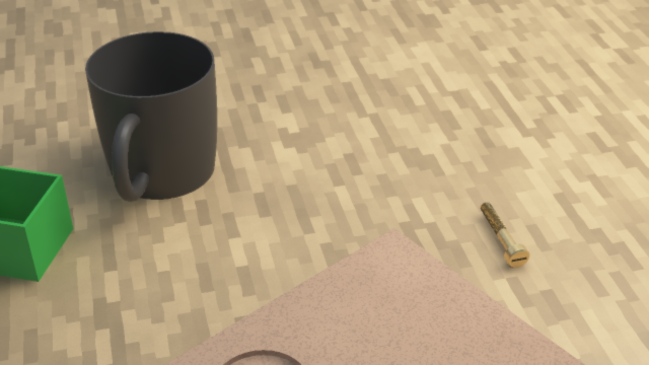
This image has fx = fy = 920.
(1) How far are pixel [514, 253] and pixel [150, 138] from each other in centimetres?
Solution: Approximately 24.2 centimeters.
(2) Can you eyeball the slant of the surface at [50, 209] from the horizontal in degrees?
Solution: Approximately 90 deg.
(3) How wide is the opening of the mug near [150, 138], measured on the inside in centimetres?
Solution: Approximately 8.1 centimeters.
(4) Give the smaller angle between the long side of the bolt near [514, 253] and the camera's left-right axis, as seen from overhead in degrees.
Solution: Approximately 75 deg.
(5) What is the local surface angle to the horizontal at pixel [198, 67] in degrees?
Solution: Approximately 89 deg.
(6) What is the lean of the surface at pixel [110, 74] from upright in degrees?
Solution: Approximately 1 deg.
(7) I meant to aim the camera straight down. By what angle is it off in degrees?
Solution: Approximately 52 deg.
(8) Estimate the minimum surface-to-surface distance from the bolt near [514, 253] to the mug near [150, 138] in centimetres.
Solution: Approximately 18.6 centimeters.
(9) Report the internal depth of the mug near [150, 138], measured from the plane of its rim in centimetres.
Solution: Approximately 8.4 centimeters.
